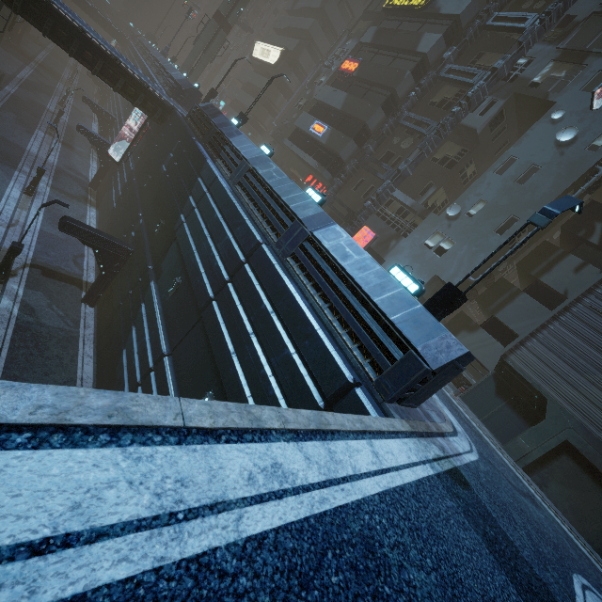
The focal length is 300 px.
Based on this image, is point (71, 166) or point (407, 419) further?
point (71, 166)

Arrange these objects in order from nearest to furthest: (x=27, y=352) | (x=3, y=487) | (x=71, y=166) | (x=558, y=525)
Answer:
(x=3, y=487) < (x=558, y=525) < (x=27, y=352) < (x=71, y=166)

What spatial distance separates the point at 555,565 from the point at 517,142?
21.4 meters

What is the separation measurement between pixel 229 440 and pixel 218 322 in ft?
26.3

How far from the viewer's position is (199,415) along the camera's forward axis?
2.59m

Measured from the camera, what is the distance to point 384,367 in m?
6.76

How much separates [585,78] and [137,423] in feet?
89.8

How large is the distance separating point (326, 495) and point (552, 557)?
7.83 m

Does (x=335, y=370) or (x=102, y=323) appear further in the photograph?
(x=102, y=323)

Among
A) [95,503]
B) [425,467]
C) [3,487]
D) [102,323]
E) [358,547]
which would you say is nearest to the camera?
[3,487]

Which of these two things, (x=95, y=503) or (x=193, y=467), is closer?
(x=95, y=503)

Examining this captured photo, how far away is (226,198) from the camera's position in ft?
42.6

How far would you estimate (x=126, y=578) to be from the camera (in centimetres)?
152

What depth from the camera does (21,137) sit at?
2786 cm

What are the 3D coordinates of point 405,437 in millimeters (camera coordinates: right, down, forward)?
(2063, 2693, 5922)

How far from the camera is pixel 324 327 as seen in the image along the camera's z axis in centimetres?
802

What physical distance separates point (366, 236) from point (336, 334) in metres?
17.4

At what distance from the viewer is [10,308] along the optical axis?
15.3 metres

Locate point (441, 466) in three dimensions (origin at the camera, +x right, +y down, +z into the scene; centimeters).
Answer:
(285, 335, 610)

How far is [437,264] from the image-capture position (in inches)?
764

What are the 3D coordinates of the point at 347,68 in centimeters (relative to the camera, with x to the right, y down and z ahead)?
(423, -2115, 2734)

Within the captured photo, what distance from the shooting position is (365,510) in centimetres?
330

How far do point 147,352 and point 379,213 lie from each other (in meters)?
20.1
